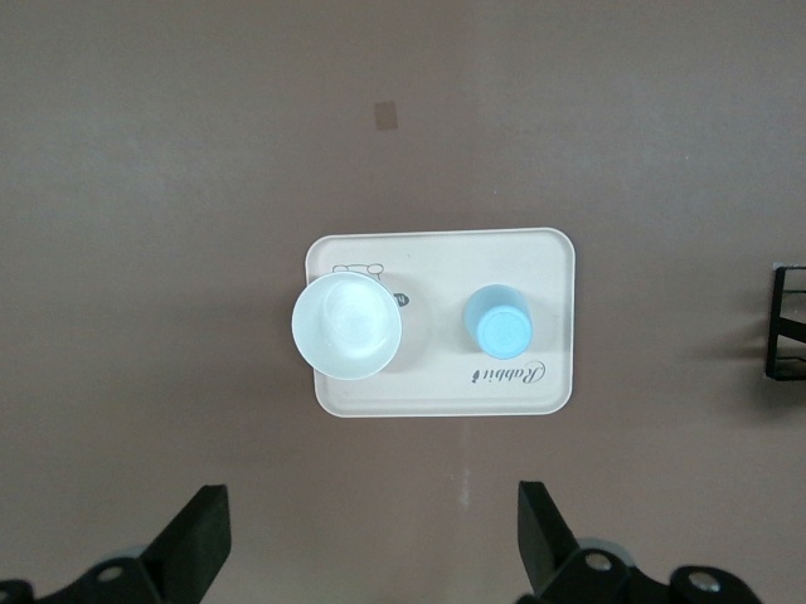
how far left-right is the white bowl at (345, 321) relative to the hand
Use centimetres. left 6.1
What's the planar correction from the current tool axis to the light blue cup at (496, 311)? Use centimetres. right 9.3; up 3.3
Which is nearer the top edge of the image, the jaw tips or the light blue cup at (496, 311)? the light blue cup at (496, 311)
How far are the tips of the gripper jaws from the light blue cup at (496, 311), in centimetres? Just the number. 30.9
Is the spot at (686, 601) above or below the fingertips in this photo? below
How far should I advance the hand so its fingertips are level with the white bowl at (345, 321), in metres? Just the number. 0.400
